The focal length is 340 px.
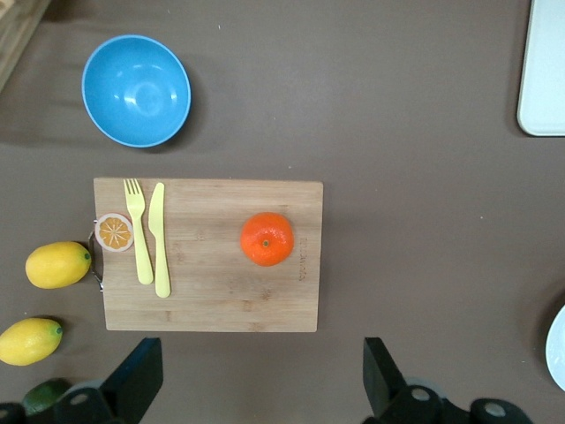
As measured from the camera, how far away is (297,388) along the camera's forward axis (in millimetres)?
574

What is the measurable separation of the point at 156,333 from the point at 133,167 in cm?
26.5

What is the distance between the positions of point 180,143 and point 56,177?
7.47 inches

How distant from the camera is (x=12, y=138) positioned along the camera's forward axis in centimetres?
48.5

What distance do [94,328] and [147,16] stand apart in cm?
47.3

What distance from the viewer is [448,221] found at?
52.8 cm

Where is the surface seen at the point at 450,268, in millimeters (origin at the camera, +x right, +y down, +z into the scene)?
(263, 83, 542)

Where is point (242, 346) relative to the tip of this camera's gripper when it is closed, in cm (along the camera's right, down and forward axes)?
(-6.0, 15.1, 39.2)

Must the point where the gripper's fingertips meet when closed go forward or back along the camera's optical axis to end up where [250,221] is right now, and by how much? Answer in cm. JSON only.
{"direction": "forward", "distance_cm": 30.5}

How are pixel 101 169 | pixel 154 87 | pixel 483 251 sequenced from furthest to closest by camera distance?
pixel 483 251 → pixel 101 169 → pixel 154 87

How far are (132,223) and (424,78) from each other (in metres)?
0.469

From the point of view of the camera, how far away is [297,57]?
0.477 m

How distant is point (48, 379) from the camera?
0.557 meters

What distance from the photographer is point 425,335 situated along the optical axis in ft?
1.846

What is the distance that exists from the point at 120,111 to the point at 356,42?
0.338m

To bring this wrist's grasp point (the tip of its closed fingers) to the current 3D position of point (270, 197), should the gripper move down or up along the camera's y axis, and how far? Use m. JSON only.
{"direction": "up", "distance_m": 0.089}

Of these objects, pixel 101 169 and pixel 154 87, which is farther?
pixel 101 169

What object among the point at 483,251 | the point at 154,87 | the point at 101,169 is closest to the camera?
the point at 154,87

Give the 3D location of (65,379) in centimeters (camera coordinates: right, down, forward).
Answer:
(-36.1, 26.9, 55.8)

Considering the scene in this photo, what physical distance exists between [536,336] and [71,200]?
77.5 centimetres

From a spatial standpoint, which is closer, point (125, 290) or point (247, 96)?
point (247, 96)

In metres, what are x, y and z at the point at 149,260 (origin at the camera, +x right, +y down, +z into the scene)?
(-0.201, 0.066, 0.505)

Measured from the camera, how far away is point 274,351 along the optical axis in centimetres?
56.0

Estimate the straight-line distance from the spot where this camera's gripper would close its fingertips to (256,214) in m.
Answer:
0.327

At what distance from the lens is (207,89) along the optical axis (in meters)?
0.481

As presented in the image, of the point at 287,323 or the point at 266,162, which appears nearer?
the point at 266,162

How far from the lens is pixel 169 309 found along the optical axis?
52.7 centimetres
